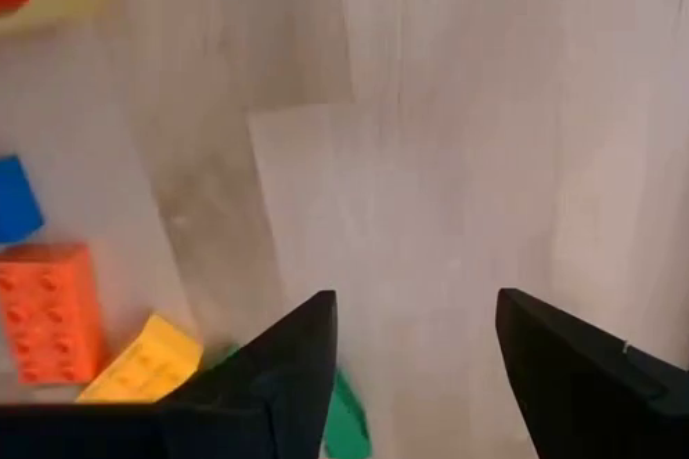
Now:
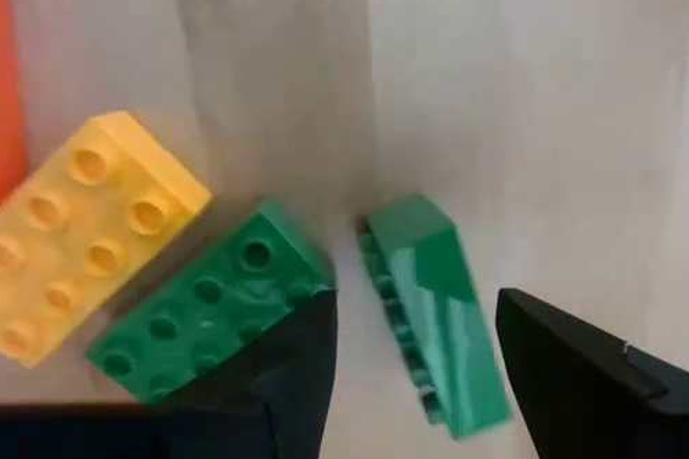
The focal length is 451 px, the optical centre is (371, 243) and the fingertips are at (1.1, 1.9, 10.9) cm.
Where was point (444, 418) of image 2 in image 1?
[333, 455]
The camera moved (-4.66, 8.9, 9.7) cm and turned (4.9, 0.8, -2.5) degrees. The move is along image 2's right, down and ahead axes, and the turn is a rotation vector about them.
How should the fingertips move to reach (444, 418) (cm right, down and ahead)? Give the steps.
Same point in image 1: (333, 455)
Lens distortion: small
Without the rotation = (333, 455) rotated by (-4.9, -0.8, 2.5) degrees = (314, 502)
Disparity in x = 314 - 444 = -130 px
Pixels from centre = 314 - 371 = -57 px
Depth = (focal length * move right - pixels from centre * move ahead) / disparity = (451 * (-4.66) - (-57) * 9.7) / (-130) = (-2101.66 - (-552.9)) / (-130) = -1548.76 / (-130) = 11.9 cm
Right of the camera = (x - centre x) * depth / focal length = (444 - 371) * 11.9 / 451 = 1.9 cm
Down from the camera = (y - centre y) * depth / focal length = (418 - 243) * 11.9 / 451 = 4.6 cm
Offset = (right, down, depth) - fingertips = (1.9, 4.6, 11.9) - (1.1, 1.9, 10.9) = (0.8, 2.7, 1.0) cm
Between the fingers? no
